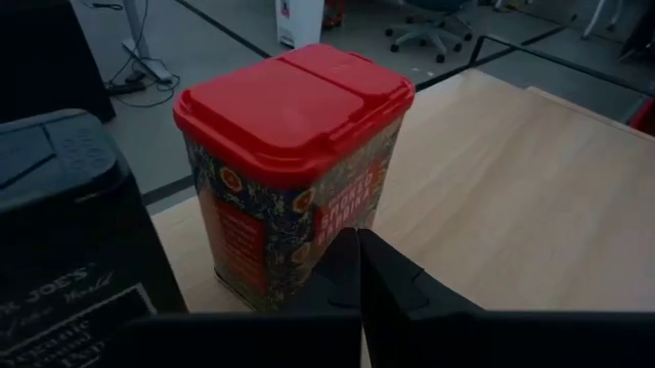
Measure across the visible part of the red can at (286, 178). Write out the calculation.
Actual size ~ 6.4 cm
Opposite edges: (200, 202), (391, 150)
Apparent size = sqrt((391 - 200)**2 + (202 - 150)**2) = 198 px
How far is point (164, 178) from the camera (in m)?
1.46
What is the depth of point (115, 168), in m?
0.06
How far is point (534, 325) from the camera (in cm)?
3.6
